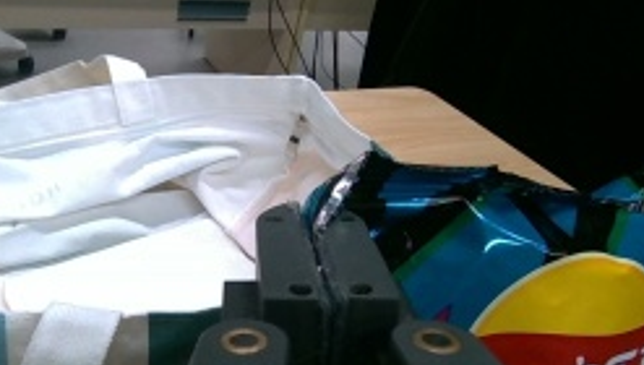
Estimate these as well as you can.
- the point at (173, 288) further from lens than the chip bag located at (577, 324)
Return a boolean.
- True
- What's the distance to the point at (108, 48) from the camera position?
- 2065 millimeters
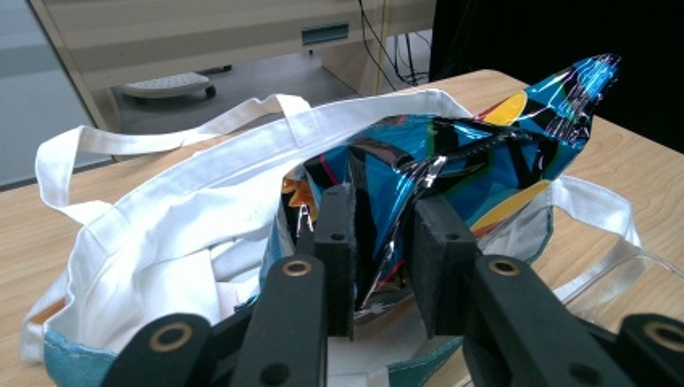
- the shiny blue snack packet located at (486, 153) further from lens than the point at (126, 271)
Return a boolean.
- False
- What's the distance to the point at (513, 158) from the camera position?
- 102 millimeters
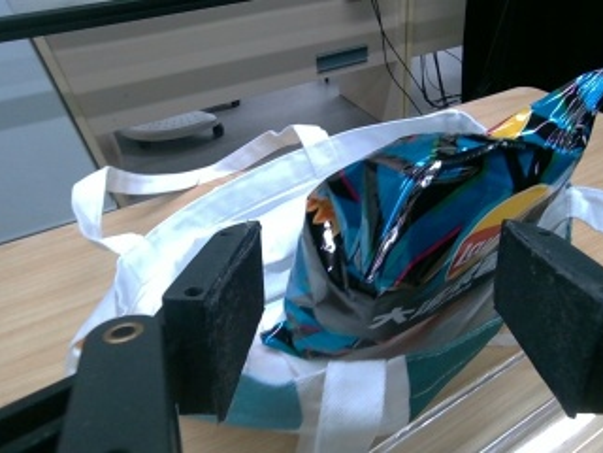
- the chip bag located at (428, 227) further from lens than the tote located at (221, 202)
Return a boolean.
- False
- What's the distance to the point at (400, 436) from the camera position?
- 246 millimeters
